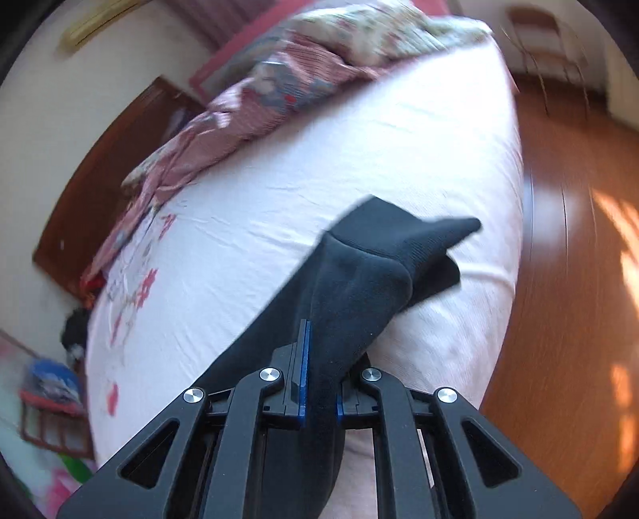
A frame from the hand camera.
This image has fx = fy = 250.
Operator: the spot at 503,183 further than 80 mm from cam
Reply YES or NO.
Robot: YES
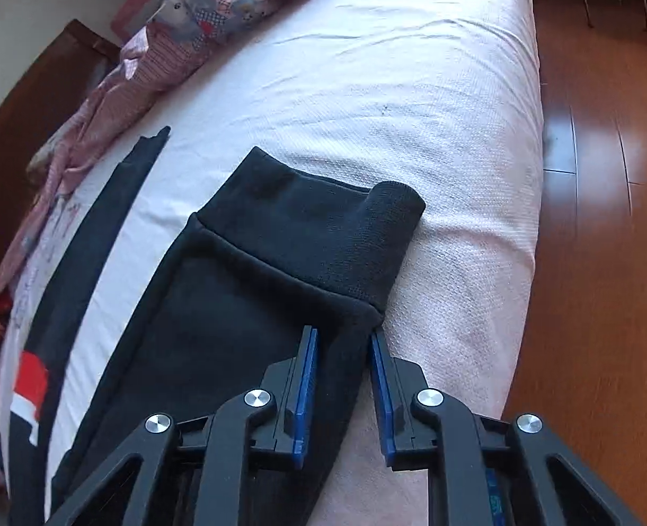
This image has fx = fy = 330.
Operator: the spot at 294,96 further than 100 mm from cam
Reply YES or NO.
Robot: YES
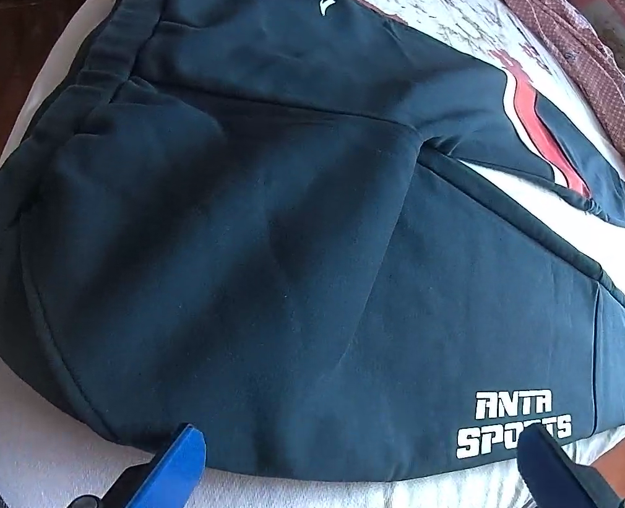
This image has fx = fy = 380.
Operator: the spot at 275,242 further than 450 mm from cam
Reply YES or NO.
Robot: NO
